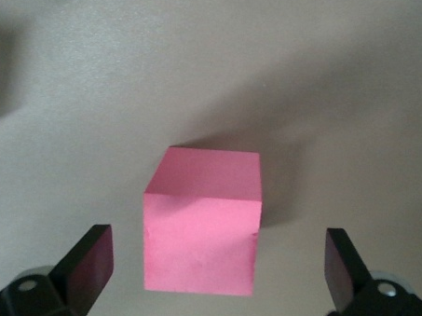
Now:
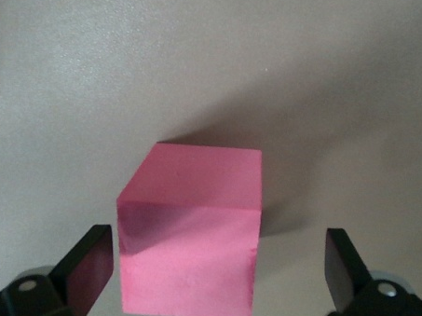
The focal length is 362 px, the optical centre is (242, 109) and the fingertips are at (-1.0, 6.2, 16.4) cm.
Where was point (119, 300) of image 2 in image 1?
[142, 278]
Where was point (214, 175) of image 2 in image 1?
[220, 174]
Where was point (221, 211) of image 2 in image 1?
[227, 203]
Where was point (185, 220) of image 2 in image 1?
[198, 211]
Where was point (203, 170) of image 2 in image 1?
[211, 169]
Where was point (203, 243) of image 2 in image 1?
[213, 230]
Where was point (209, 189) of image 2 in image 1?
[216, 185]
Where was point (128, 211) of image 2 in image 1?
[152, 203]
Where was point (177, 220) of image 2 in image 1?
[191, 211]
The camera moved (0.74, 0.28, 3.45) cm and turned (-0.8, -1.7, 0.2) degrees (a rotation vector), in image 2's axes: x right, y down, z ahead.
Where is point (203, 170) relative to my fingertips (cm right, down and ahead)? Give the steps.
In image 1: (211, 169)
Lens distortion: small
Corrected for the turn = (211, 169) rotated by (0.8, 1.7, -0.2) degrees = (222, 164)
Disparity in x = 222 - 203 = 19 px
Pixels from centre = 222 - 242 = -20 px
Depth = (focal length * move right - pixels from centre * move ahead) / disparity = (362 * 0.74 - (-20) * 3.45) / 19 = (267.88 - (-69)) / 19 = 336.88 / 19 = 17.7 cm
Right of the camera = (x - centre x) * depth / focal length = (203 - 242) * 17.7 / 362 = -1.9 cm
Down from the camera = (y - centre y) * depth / focal length = (170 - 109) * 17.7 / 362 = 3.0 cm
From the fingertips = (right, down, depth) - fingertips = (-1.9, 3.0, 17.7) - (-1.0, 6.2, 16.4) = (-0.9, -3.2, 1.3) cm
Would closing now pinch that exact spot? no
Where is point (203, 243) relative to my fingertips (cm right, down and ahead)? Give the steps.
In image 1: (213, 230)
Lens distortion: small
Corrected for the turn = (213, 230) rotated by (0.8, 1.7, -0.2) degrees = (224, 224)
Disparity in x = 224 - 203 = 21 px
Pixels from centre = 224 - 242 = -18 px
Depth = (focal length * move right - pixels from centre * move ahead) / disparity = (362 * 0.74 - (-18) * 3.45) / 21 = (267.88 - (-62.1)) / 21 = 329.98 / 21 = 15.7 cm
Right of the camera = (x - centre x) * depth / focal length = (203 - 242) * 15.7 / 362 = -1.7 cm
Down from the camera = (y - centre y) * depth / focal length = (243 - 109) * 15.7 / 362 = 5.8 cm
From the fingertips = (right, down, depth) - fingertips = (-1.7, 5.8, 15.7) - (-1.0, 6.2, 16.4) = (-0.7, -0.4, -0.7) cm
Would closing now pinch that exact spot? yes
